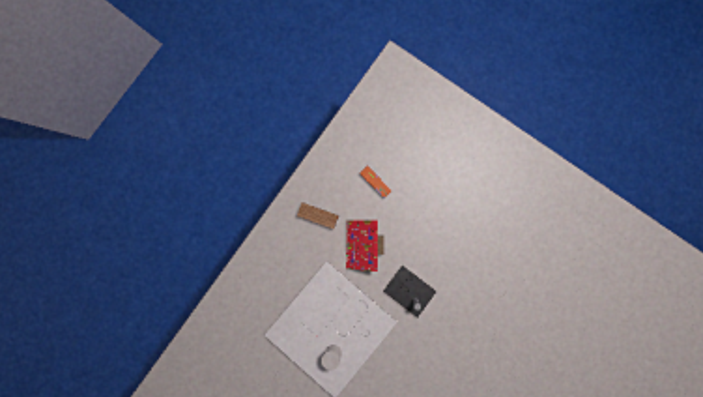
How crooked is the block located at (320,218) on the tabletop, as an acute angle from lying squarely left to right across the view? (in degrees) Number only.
20
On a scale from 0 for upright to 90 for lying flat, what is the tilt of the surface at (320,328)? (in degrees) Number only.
85
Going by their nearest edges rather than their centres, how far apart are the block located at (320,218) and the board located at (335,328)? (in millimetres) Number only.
73
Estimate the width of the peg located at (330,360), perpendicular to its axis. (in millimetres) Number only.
38
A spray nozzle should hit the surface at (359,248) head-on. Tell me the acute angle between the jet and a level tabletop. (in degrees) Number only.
50
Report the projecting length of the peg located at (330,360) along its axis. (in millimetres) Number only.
52
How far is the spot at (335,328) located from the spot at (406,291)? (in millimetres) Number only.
176
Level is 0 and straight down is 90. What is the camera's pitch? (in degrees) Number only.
86
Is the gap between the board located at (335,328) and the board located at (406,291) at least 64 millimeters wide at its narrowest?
No.
